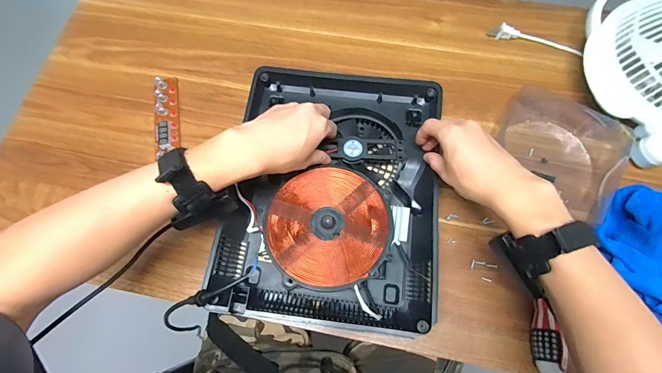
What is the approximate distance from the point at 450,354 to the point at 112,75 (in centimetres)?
66.6

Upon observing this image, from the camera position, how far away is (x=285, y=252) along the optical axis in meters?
0.422

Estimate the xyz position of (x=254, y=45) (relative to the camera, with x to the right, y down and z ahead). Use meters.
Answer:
(-0.130, -0.241, 0.591)

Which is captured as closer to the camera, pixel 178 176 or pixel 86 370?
pixel 178 176

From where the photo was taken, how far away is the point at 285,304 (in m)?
0.434

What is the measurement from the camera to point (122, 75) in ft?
1.913

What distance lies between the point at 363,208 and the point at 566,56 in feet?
1.460

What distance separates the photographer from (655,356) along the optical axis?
0.245 metres

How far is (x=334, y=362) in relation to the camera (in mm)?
572

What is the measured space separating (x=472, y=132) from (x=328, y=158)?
179 millimetres

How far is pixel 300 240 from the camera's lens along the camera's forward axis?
16.83 inches

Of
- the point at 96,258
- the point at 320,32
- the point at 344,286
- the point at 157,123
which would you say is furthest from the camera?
the point at 320,32

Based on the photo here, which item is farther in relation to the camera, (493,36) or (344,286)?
(493,36)

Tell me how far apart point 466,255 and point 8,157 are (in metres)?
0.700

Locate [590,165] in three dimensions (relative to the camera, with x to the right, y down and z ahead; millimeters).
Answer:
(382, -31, 508)

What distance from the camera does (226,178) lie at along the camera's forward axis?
340mm

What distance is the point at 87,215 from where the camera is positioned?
28.7cm

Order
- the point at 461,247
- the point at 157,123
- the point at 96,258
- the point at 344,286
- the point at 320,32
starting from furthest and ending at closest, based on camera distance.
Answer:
the point at 320,32 → the point at 157,123 → the point at 461,247 → the point at 344,286 → the point at 96,258

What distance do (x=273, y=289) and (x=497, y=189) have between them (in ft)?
0.945

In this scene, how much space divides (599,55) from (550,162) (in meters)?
0.169

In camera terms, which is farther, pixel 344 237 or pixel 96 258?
pixel 344 237

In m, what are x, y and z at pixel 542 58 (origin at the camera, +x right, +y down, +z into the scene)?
(0.354, -0.214, 0.580)

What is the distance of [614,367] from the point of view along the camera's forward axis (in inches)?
9.99
